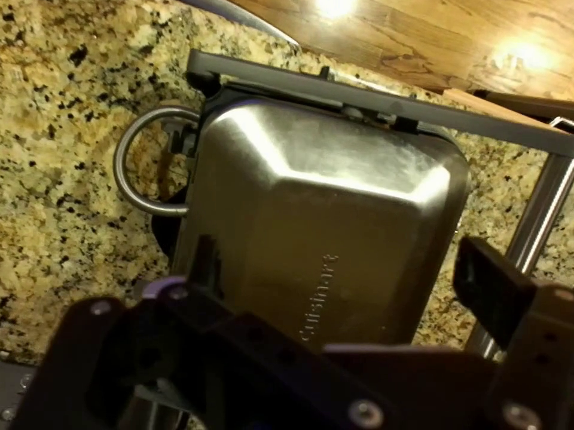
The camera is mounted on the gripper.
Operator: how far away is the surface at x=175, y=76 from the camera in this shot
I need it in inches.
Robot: 16.7 in
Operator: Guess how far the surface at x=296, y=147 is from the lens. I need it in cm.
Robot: 31.5 cm
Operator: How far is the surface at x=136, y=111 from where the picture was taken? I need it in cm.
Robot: 42.9 cm
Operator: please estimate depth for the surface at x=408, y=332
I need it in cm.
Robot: 39.5 cm
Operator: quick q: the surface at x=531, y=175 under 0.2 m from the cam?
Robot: No
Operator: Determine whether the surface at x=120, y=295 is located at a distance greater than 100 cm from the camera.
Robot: No
